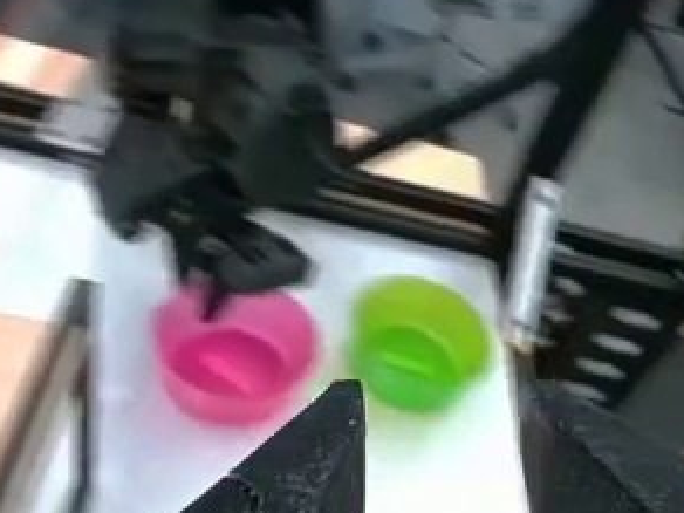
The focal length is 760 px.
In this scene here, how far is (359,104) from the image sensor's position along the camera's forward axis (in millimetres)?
2753

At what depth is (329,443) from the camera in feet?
0.268

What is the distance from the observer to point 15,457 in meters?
0.297

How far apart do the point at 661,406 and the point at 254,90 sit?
187.7 cm

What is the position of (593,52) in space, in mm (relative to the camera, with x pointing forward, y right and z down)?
(620, 208, -167)

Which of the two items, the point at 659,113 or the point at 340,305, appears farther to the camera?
the point at 659,113

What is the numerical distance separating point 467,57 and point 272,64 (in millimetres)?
2669

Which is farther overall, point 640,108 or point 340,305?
point 640,108

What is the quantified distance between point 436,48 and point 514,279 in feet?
7.927

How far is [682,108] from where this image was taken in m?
3.583

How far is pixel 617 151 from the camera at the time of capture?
3.055 m

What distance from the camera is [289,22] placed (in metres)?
0.460

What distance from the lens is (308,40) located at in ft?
1.519

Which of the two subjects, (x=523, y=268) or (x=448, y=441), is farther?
(x=523, y=268)

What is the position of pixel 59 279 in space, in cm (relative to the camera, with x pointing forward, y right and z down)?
(61.4, -22.4, 1.9)

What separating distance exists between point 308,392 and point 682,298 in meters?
0.453

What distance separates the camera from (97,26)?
2.184 metres

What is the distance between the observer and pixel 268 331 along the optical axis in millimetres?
580

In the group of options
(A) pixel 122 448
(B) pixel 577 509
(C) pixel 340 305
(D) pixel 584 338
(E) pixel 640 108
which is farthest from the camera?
(E) pixel 640 108

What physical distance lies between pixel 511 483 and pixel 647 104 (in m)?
3.325

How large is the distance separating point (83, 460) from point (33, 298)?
18.1cm

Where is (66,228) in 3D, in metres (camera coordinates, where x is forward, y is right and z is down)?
(0.658, -0.234, -0.024)

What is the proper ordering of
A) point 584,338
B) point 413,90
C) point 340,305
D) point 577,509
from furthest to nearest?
point 413,90 → point 584,338 → point 340,305 → point 577,509
